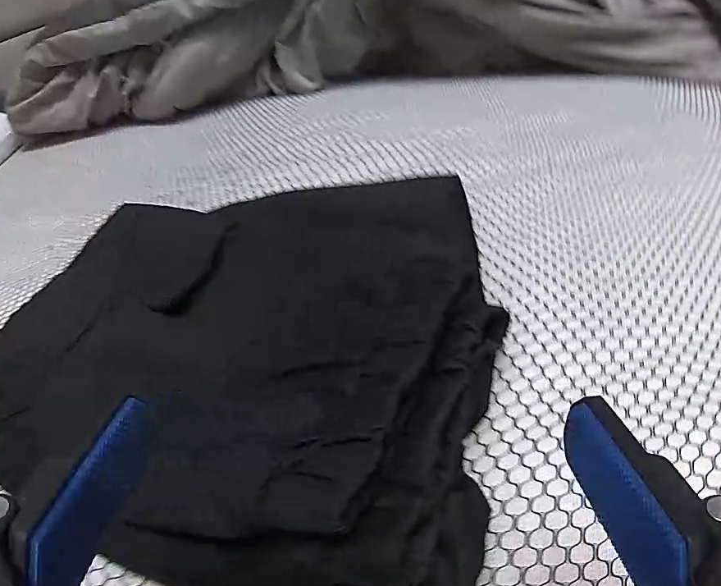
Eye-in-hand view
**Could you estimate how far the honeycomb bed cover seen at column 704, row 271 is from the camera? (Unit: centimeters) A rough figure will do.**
about 25 cm

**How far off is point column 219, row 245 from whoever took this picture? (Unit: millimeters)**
about 322 mm

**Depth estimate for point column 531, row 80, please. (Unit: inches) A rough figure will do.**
about 23 in

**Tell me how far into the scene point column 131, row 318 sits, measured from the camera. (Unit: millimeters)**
about 271 mm

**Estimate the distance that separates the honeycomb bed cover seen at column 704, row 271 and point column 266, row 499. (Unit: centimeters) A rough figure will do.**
about 27 cm

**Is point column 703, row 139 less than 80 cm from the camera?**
yes

